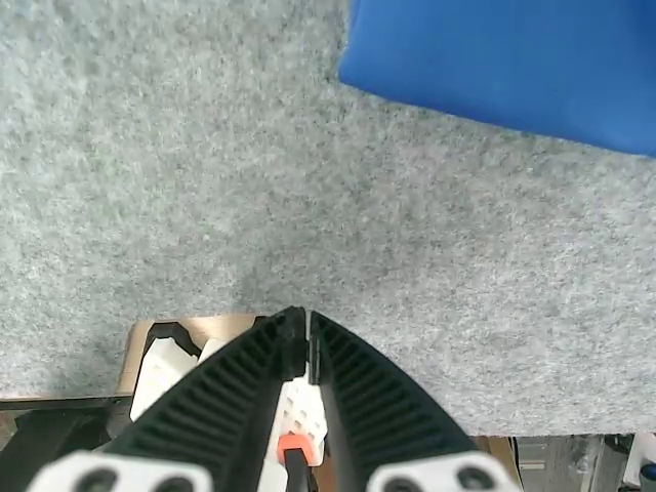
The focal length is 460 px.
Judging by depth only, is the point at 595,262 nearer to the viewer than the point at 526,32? No.
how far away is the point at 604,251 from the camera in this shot The camera is 19.7 cm from the point at 604,251.
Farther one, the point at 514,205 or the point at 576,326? The point at 576,326 lies farther out.
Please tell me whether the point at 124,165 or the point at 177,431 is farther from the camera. That's the point at 124,165.
